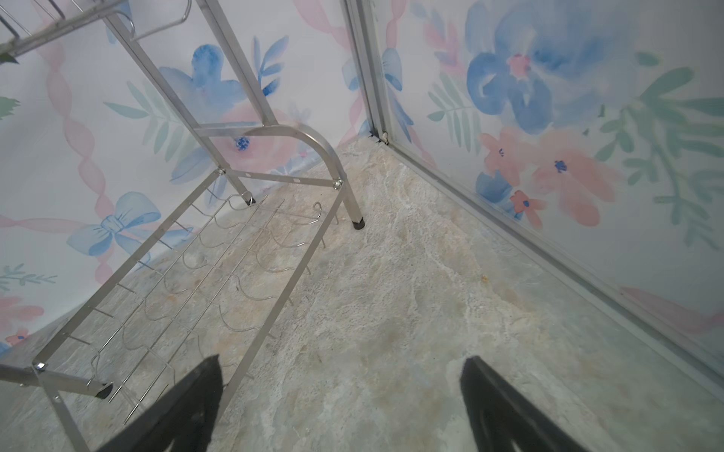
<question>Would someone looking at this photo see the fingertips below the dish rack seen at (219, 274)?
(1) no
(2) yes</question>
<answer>(2) yes</answer>
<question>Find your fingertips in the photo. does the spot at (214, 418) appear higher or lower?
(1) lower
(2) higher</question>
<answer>(1) lower</answer>
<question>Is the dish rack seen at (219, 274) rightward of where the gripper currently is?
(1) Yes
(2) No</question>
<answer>(2) No</answer>
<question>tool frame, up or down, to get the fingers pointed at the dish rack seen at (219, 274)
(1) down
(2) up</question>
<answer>(1) down</answer>
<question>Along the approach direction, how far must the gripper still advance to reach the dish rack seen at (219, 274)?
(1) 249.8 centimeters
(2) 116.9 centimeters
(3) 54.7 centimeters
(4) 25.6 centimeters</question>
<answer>(4) 25.6 centimeters</answer>
